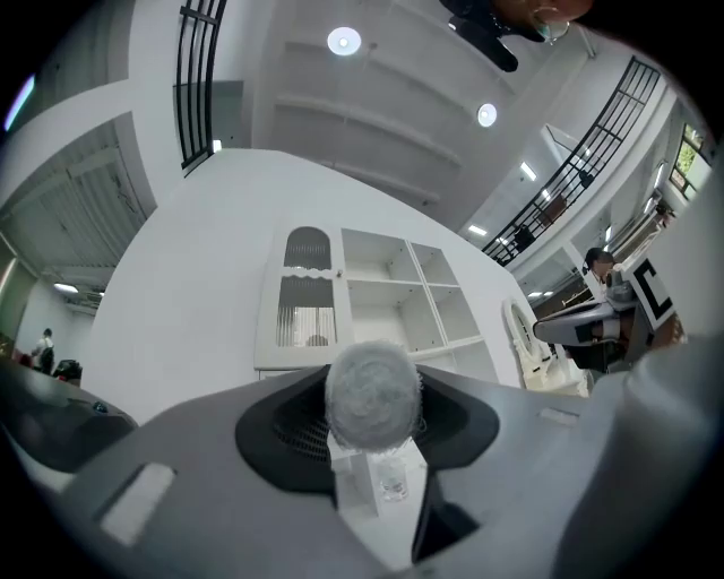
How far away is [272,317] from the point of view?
0.464 meters

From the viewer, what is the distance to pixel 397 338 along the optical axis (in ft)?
2.799

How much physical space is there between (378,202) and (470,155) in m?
4.111

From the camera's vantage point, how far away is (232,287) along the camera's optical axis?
67.8 centimetres

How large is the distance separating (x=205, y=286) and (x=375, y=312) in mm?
856

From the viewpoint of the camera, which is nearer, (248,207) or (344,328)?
(344,328)

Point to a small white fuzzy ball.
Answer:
(372, 389)

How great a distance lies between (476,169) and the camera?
3.597 metres

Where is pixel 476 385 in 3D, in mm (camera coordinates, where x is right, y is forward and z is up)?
(58, 72, -52)

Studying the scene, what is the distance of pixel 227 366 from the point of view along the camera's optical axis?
516mm

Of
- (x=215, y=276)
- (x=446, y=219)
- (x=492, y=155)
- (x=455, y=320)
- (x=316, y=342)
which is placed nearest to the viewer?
(x=316, y=342)

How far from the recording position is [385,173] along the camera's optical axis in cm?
402.1

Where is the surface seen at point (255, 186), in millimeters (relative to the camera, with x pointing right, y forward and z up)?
(-901, 1143, 822)

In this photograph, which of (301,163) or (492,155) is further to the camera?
(492,155)

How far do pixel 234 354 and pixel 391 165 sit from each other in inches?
192.27

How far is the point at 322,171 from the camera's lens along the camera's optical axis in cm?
168.9

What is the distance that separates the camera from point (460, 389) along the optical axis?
70 mm

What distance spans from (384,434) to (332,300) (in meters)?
0.500
